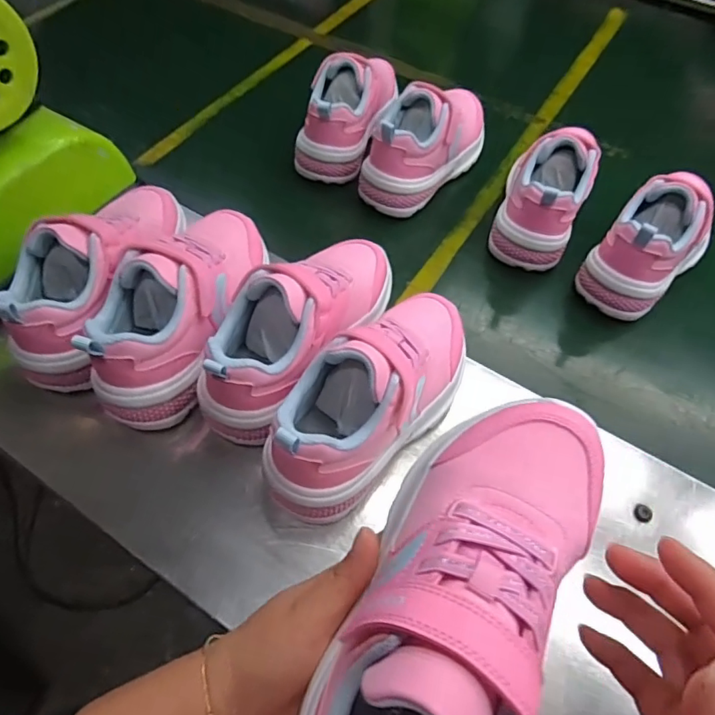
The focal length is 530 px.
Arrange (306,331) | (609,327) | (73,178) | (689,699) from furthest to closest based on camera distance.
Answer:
(609,327) > (73,178) > (306,331) > (689,699)

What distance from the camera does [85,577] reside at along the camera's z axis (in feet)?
3.185

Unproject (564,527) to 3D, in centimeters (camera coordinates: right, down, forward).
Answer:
(8.5, 6.9, 21.5)

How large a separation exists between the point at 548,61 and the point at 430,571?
3.755 ft

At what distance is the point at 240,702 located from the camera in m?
0.242

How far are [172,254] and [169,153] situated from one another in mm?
306

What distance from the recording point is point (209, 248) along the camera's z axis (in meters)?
0.412

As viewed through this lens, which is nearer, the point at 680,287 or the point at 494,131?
the point at 680,287

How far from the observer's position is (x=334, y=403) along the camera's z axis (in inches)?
14.02

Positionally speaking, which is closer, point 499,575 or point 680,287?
point 499,575

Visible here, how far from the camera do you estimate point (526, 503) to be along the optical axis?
0.220 meters

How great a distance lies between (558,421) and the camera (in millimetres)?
234

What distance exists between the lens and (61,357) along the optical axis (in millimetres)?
380

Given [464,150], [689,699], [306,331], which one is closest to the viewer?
[689,699]

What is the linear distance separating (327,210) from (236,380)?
1.074 ft

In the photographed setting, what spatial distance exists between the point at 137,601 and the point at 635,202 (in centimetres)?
101.2

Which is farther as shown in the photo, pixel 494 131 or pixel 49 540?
pixel 49 540

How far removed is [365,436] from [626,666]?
17.1 centimetres

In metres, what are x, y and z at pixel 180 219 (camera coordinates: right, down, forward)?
(-0.159, -0.123, 0.472)

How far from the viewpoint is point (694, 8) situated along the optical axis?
80.9 centimetres

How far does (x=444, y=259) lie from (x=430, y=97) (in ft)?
0.518

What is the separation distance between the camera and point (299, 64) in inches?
27.69

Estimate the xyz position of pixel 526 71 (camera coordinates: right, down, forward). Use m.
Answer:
(0.342, -0.579, 1.068)
